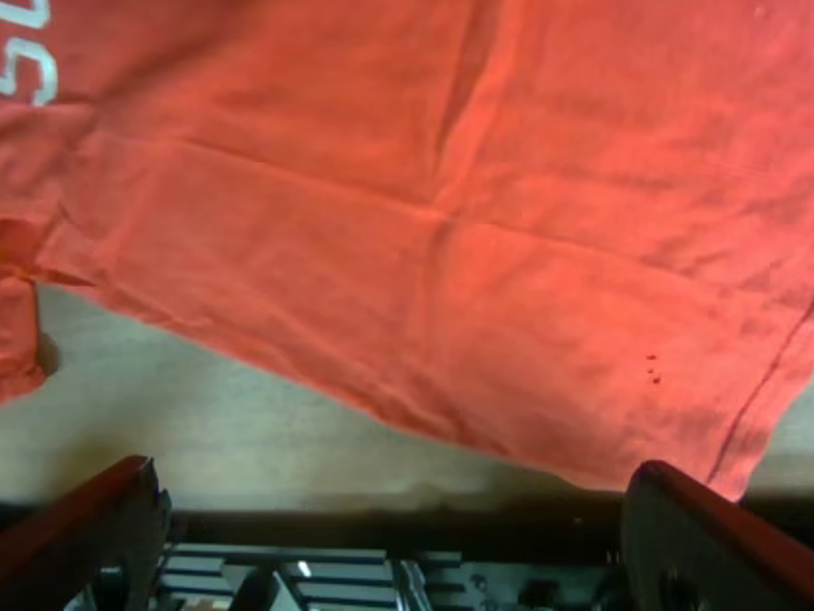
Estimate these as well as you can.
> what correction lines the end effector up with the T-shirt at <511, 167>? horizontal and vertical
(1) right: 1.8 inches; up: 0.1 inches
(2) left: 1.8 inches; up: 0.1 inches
1
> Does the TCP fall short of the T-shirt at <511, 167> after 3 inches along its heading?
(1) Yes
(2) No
1
